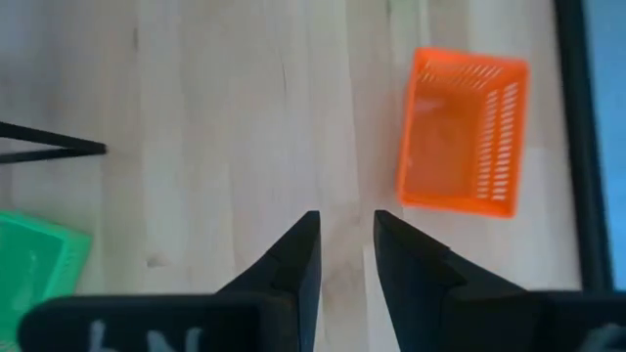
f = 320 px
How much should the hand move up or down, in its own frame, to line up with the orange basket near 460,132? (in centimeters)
The TCP, moving up or down in the gripper's own frame to center on the orange basket near 460,132, needs to go 2.4 cm down.
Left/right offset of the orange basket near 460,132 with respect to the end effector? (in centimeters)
For the orange basket near 460,132: 15.7 cm to the right.
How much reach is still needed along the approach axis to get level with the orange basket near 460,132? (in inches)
Estimated 10.1 in.
